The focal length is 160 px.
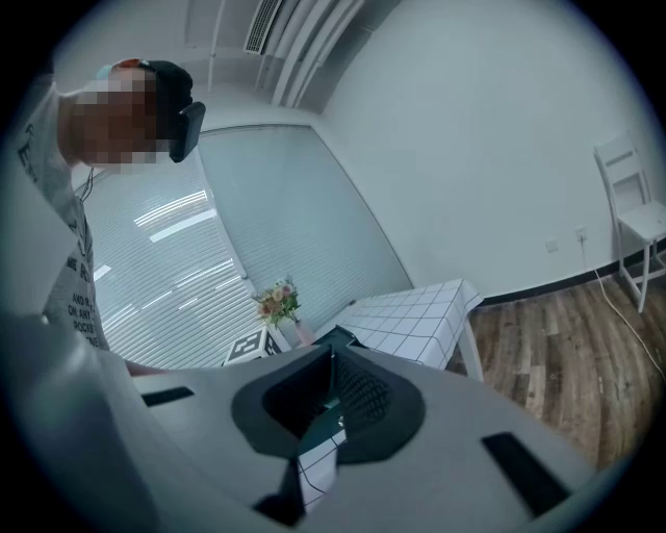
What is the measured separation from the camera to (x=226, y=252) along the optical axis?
72.1 cm

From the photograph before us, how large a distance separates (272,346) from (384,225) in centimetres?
133.9

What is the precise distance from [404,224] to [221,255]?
1.31 m

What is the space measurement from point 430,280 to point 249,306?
4.401 ft

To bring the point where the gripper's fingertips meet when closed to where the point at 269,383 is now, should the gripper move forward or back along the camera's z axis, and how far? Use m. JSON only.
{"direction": "back", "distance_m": 0.047}

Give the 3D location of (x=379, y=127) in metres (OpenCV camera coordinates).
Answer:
(0.385, -1.181, 1.039)

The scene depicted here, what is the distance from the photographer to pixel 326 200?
1113mm

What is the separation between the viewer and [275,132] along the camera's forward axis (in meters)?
1.07

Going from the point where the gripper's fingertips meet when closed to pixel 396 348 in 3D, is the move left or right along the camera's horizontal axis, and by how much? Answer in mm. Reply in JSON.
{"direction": "right", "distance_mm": 160}

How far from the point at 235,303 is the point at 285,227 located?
510 mm

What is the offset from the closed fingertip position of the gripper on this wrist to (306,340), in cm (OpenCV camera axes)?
(-10.6, 25.4, 50.6)

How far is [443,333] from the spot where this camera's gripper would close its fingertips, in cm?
34.7

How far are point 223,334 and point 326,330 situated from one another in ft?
1.64

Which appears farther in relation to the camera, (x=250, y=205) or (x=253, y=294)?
(x=250, y=205)

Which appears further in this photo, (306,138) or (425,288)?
(306,138)

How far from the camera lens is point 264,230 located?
843 millimetres

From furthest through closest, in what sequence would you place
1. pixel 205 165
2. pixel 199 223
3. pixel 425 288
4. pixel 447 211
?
pixel 447 211
pixel 205 165
pixel 199 223
pixel 425 288

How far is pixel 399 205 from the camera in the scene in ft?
3.91

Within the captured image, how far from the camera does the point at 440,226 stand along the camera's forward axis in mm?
1037

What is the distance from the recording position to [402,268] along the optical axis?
1.31 meters

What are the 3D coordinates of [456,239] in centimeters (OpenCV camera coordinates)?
(91.8, -20.5, 99.3)

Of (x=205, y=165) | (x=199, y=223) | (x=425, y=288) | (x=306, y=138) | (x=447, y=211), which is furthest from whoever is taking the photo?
(x=306, y=138)

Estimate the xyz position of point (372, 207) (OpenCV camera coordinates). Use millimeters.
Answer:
(340, -529, 1321)

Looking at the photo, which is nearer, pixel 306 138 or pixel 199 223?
pixel 199 223

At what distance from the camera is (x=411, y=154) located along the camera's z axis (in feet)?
3.21

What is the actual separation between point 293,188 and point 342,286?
0.75m

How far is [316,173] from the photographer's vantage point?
114.8 centimetres
